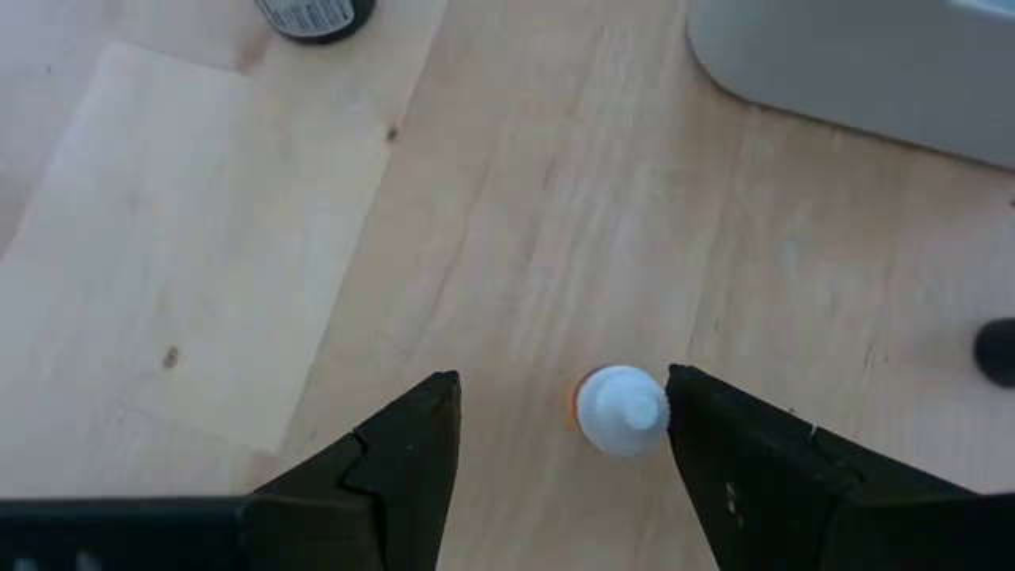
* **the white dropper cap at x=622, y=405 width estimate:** 18 millimeters
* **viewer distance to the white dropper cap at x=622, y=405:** 97 millimeters
